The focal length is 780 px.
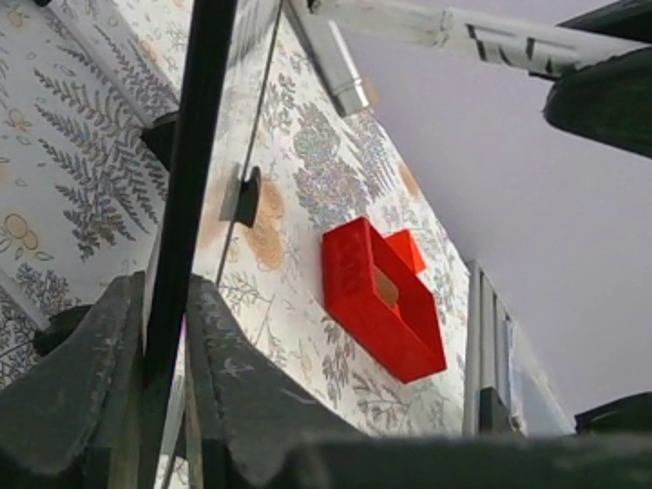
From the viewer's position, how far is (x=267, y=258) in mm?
446

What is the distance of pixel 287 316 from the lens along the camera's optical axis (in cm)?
44.0

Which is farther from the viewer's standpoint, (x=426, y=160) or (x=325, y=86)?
(x=426, y=160)

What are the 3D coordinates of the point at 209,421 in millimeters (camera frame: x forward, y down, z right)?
(81, 18, -12)

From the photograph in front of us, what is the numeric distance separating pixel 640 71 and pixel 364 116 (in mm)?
594

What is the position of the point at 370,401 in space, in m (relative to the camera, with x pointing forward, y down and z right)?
(0.494, 0.095, 0.024)

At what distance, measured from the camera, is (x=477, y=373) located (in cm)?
70.4

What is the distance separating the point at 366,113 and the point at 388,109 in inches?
2.52

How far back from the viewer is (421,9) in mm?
170

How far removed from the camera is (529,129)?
2.679 ft

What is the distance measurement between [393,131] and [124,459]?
2.530ft

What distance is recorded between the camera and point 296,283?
46.8 cm

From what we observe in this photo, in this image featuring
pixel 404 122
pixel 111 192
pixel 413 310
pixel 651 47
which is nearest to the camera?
pixel 651 47

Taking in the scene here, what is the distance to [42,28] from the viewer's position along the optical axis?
338 millimetres

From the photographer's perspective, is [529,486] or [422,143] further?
[422,143]

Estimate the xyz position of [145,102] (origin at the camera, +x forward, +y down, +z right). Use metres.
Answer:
(0.395, -0.074, -0.094)

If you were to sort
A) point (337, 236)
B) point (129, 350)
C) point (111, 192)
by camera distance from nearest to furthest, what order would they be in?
point (129, 350), point (111, 192), point (337, 236)

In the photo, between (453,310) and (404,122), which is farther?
(404,122)

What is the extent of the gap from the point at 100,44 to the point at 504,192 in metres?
0.556

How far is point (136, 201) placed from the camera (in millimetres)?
351

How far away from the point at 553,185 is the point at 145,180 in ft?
1.865

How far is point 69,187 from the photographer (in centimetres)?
31.1

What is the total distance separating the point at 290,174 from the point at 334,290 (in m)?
0.090
